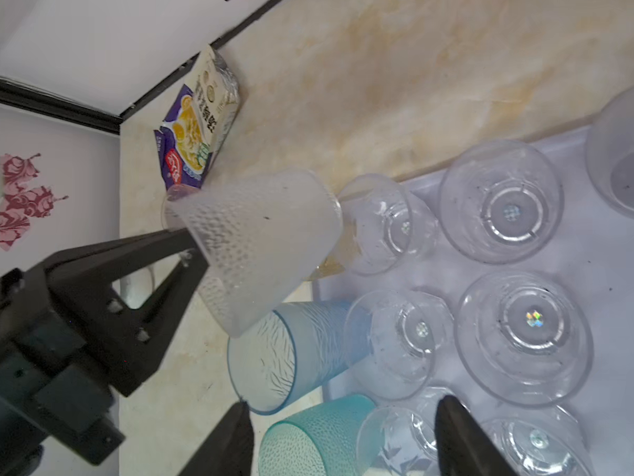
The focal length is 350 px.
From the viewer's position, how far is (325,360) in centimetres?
31.0

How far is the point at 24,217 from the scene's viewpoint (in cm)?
73.1

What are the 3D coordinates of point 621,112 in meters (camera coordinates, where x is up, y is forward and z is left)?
(0.068, 0.189, -0.178)

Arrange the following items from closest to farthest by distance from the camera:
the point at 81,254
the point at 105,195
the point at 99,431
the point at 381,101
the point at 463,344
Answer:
the point at 99,431 < the point at 81,254 < the point at 463,344 < the point at 381,101 < the point at 105,195

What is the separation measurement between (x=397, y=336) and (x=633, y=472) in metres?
0.202

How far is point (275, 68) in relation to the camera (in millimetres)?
518

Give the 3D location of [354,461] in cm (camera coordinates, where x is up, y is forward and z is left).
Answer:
(-17.8, 31.3, -3.3)

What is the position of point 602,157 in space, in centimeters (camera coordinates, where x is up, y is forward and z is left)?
(4.4, 19.3, -16.9)

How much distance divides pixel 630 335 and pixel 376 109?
31.0 cm

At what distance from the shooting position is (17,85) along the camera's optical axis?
2.389 feet

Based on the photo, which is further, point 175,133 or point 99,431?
point 175,133

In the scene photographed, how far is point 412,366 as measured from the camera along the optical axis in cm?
36.3

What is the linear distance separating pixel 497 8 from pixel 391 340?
1.097 feet

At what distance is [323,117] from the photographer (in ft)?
1.496

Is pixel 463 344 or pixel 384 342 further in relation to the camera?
pixel 384 342

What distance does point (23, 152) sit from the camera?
0.742 metres

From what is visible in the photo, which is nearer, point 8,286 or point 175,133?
point 8,286

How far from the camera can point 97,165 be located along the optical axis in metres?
0.843

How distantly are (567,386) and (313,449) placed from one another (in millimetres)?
209

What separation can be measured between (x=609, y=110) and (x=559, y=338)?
0.176m

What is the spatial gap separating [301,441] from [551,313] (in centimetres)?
23.1

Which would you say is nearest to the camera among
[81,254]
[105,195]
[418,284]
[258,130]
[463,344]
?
[81,254]

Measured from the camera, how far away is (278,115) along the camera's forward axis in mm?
508
